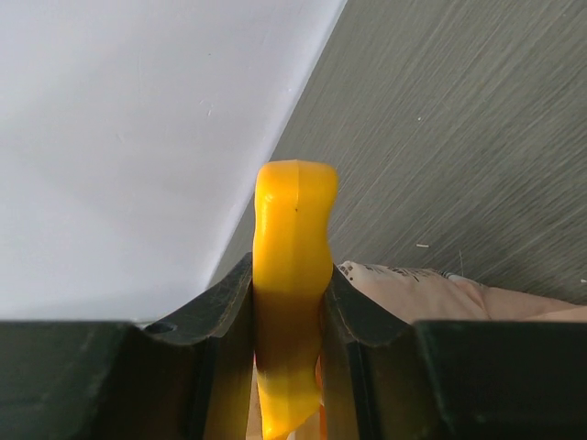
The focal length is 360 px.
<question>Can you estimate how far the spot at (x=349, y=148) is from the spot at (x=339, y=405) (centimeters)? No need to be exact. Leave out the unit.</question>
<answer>34</answer>
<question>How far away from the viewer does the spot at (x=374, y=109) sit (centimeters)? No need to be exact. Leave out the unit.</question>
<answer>35</answer>
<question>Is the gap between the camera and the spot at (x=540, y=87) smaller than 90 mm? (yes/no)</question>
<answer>No</answer>
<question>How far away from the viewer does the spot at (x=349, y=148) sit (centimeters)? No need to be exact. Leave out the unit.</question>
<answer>38</answer>
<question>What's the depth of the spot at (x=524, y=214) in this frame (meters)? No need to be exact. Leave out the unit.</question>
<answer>0.22</answer>
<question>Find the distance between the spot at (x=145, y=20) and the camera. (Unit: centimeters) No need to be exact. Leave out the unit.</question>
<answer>40</answer>
